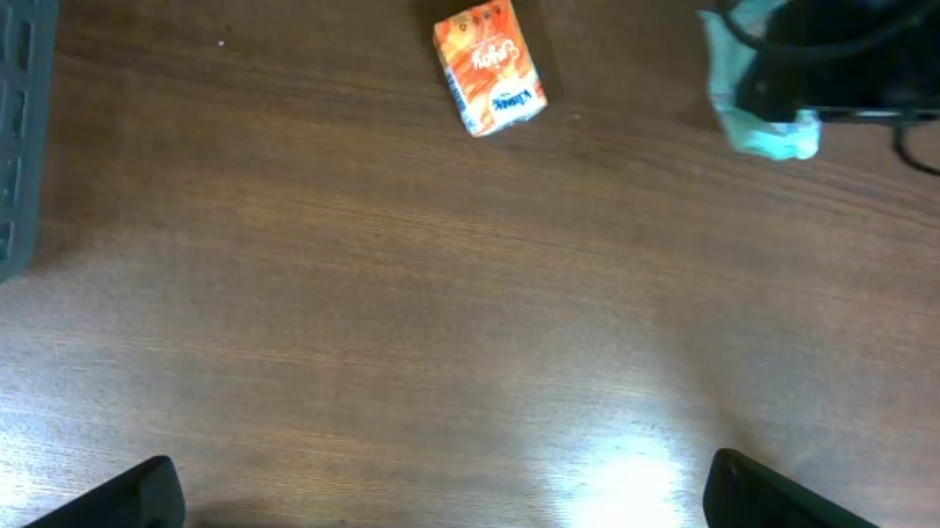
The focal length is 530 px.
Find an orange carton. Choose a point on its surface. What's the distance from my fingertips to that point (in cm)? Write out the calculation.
Where the fingertips would meet: pixel (442, 482), depth: about 9.5 cm
Orange carton: pixel (481, 43), depth: about 33.9 cm
Ahead = object depth - fingertip depth = 33.9 - 9.5 = 24.4 cm
Right of the fingertips: about 2.3 cm
Down from the fingertips: about -19.5 cm
Total distance = sqrt(ahead^2 + right^2 + down^2) = sqrt(24.4^2 + 2.3^2 + (-19.5)^2) = 31.3 cm
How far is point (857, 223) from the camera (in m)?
0.43
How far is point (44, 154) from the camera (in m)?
0.33
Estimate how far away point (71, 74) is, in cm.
33.1
